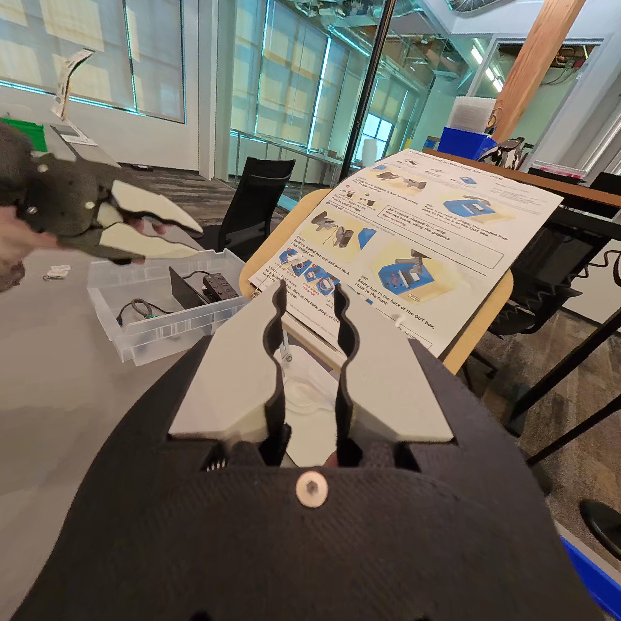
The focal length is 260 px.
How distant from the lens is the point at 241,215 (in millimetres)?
1315

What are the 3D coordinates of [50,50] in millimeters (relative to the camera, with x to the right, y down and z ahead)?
(-3123, -3123, 3127)

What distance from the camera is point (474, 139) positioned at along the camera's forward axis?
3.949 feet

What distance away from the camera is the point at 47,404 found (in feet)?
1.194

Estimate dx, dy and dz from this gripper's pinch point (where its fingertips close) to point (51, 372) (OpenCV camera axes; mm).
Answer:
(-401, 111, 250)

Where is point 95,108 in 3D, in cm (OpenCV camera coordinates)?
(-296.3, -278.9, 359.7)

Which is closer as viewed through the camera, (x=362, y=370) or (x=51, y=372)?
(x=362, y=370)

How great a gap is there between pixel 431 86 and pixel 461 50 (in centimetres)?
226.9

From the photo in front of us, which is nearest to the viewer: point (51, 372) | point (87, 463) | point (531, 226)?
point (87, 463)

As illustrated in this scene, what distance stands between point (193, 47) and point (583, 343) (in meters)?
5.916

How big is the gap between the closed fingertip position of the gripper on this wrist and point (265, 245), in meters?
0.312

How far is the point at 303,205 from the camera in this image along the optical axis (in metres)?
0.448

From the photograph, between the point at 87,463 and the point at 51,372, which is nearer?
the point at 87,463

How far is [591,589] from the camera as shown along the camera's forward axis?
266 mm

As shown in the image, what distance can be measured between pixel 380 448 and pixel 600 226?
1509 millimetres

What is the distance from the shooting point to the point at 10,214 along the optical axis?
9.54 inches

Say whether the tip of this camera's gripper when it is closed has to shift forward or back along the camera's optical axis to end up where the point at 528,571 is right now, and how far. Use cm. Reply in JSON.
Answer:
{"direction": "back", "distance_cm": 11.2}

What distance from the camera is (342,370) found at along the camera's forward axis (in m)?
0.081

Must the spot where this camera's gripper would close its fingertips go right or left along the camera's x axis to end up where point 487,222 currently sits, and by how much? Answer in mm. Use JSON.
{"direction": "right", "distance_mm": 240}

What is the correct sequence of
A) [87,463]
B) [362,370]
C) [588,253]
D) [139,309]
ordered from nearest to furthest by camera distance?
[362,370] → [87,463] → [139,309] → [588,253]

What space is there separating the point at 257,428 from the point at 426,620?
46 millimetres

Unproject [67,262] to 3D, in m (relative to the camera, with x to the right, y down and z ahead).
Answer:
(-0.677, -0.135, 0.726)

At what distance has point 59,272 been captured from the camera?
683mm

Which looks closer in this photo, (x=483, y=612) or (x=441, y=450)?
(x=483, y=612)

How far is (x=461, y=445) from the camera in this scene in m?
0.061

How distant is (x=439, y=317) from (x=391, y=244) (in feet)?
0.402

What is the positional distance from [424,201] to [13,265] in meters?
0.513
